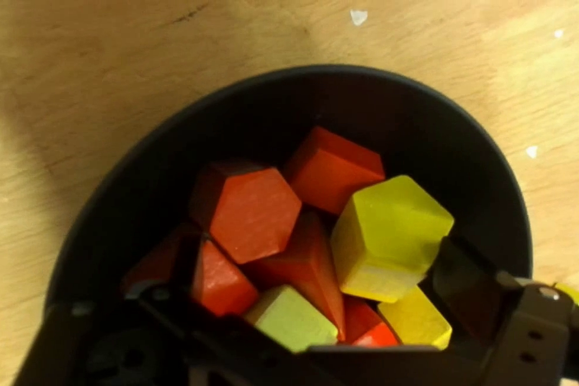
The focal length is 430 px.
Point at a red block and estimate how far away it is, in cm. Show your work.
Location: (334, 167)
Endpoints: (293, 155), (362, 188)
Size in pixels = √((362 − 293)² + (188 − 155)²) = 76 px
True size ≈ 3.0 cm
Depth = focal length × true size / size in pixels = 430 × 3.0 / 76 = 17.0 cm
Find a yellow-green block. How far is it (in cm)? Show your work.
Location: (394, 223)
Endpoints: (354, 295), (417, 184)
Size in pixels = √((417 − 354)² + (295 − 184)²) = 128 px
True size ≈ 5.0 cm
Depth = focal length × true size / size in pixels = 430 × 5.0 / 128 = 16.8 cm
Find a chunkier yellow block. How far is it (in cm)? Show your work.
Location: (421, 326)
Endpoints: (398, 337), (434, 307)
Size in pixels = √((434 − 398)² + (337 − 307)²) = 47 px
True size ≈ 2.0 cm
Depth = focal length × true size / size in pixels = 430 × 2.0 / 47 = 18.3 cm
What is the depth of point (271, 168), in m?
0.156
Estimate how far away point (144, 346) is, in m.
0.112
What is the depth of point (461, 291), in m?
0.142
